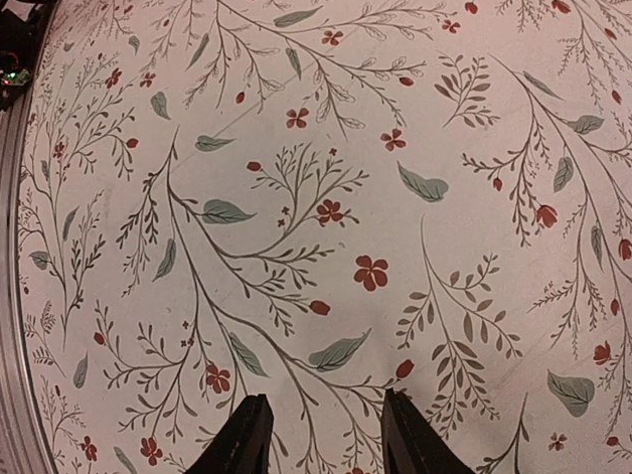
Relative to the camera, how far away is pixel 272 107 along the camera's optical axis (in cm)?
18.8

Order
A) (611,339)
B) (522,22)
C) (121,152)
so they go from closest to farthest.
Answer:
(611,339) → (522,22) → (121,152)

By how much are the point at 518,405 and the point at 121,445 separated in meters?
0.23

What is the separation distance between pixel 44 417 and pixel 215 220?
8.67 inches

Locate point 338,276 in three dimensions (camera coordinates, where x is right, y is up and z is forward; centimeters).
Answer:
(1.1, -1.9, 16.1)

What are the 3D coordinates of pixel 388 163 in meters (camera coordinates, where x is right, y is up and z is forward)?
(0.037, 0.037, 0.167)

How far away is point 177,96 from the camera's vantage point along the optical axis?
0.682 ft

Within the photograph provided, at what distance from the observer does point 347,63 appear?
184 mm

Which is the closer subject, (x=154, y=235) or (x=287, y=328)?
(x=287, y=328)

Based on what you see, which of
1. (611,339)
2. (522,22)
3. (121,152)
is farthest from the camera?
(121,152)

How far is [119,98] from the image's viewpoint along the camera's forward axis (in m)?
0.22

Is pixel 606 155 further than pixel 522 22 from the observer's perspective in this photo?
No

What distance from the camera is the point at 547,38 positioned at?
0.16m

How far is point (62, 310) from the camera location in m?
0.20

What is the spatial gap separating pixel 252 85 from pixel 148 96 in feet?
0.28

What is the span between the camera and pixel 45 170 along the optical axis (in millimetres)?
231

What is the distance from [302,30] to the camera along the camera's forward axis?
0.20m

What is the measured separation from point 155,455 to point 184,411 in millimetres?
43

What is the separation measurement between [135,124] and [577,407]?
319 millimetres

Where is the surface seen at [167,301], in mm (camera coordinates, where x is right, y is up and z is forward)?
(-83, -36, 179)

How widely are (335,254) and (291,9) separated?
0.17 metres

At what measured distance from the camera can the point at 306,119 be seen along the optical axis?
182 mm

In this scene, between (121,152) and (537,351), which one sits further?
(121,152)
